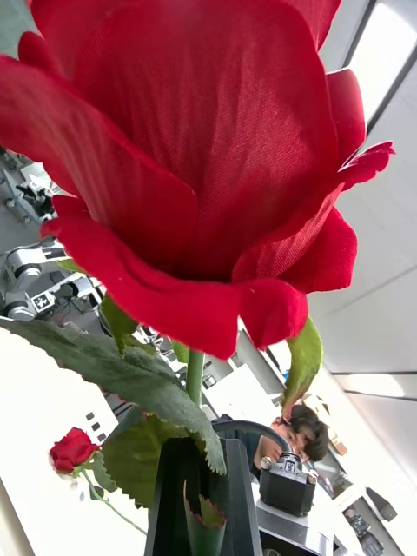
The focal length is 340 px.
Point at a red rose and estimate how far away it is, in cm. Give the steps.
Location: (76, 448)
Opposite edges: (62, 439), (82, 463)
Apparent size = √((82 − 62)² + (463 − 439)²) = 31 px
Actual size ≈ 6.0 cm
Distance from the camera = focal length × actual size / apparent size = 340 × 6.0 / 31 = 65.8 cm
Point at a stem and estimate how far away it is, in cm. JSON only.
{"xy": [95, 495], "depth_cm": 67.3}
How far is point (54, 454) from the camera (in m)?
0.630
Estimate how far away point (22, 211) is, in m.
4.905
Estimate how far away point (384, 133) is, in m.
2.201
